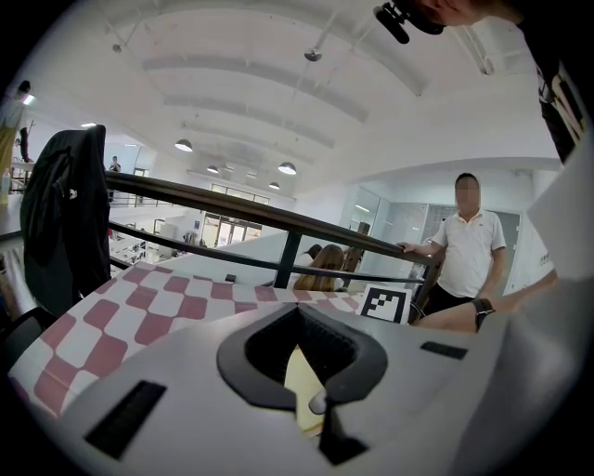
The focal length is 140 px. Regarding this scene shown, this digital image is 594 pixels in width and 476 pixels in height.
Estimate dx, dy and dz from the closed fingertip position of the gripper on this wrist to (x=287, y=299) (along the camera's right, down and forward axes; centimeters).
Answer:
(-4.0, 15.6, 33.1)

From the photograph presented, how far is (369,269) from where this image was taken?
4.38 m

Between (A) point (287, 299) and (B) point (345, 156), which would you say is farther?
(B) point (345, 156)

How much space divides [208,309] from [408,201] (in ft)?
15.69

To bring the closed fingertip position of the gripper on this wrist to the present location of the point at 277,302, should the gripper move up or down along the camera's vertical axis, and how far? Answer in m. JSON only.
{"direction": "down", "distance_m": 0.152}

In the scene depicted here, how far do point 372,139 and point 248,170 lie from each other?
5013 millimetres

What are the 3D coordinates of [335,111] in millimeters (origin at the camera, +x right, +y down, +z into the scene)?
(899, -2924, 2552)

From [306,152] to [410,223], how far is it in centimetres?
413.3

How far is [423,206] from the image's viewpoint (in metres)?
2.94

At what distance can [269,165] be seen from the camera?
5607 mm

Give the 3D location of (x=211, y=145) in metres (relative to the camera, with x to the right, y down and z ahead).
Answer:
(-3.502, -3.732, 4.608)

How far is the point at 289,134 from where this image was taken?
12.513 feet

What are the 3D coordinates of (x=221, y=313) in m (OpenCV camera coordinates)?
(-0.182, 0.186, 0.290)

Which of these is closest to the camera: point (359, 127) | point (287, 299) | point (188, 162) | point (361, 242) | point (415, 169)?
point (287, 299)

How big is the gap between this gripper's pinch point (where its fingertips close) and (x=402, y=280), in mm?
1180

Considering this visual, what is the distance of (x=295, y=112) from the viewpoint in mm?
2943

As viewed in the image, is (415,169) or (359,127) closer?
(415,169)

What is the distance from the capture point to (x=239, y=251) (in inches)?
77.89

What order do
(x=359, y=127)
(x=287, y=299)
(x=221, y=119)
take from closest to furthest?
(x=287, y=299) < (x=359, y=127) < (x=221, y=119)

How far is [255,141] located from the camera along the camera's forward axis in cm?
432.0

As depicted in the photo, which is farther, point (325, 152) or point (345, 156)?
point (325, 152)

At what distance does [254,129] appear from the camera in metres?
3.87

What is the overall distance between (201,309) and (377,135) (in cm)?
349.3

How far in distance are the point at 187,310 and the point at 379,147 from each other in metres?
3.26

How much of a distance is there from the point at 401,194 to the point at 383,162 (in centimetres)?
179.5

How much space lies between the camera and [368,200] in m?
3.89

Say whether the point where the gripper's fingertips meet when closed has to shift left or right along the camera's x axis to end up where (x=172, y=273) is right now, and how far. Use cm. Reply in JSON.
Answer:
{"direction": "left", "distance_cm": 40.0}
